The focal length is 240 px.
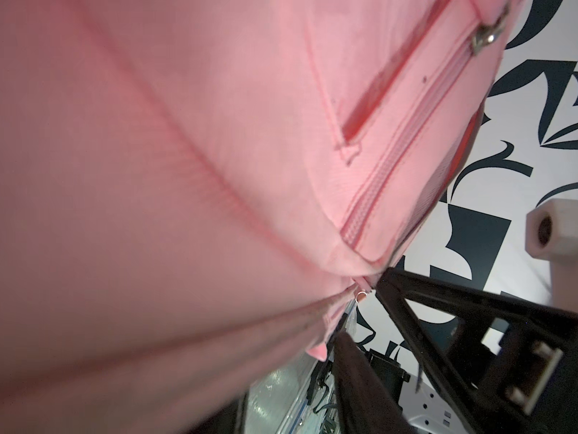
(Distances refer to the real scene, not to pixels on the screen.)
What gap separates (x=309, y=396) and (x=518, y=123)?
69.4cm

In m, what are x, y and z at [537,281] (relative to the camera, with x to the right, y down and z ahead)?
(0.571, 0.139, 0.567)

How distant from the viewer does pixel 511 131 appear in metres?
0.55

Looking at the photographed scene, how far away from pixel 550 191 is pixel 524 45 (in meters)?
0.30

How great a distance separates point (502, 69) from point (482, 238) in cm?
36.3

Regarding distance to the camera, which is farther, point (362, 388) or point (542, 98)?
point (542, 98)

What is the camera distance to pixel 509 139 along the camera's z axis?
0.55 m

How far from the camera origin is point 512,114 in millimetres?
545

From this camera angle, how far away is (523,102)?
0.53 metres

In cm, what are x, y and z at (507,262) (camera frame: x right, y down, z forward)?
(52.0, 10.1, 58.7)

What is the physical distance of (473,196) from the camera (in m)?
0.60

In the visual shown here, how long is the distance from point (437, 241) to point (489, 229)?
0.367ft

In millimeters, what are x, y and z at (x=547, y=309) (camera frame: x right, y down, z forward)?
(96, 32, 91)

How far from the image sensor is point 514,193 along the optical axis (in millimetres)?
563

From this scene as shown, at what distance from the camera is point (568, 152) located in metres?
0.52

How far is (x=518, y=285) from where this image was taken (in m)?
0.58

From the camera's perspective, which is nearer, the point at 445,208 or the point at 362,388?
the point at 362,388

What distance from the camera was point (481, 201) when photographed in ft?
1.95

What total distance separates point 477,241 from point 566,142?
25.5 centimetres

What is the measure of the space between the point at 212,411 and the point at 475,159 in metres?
0.73
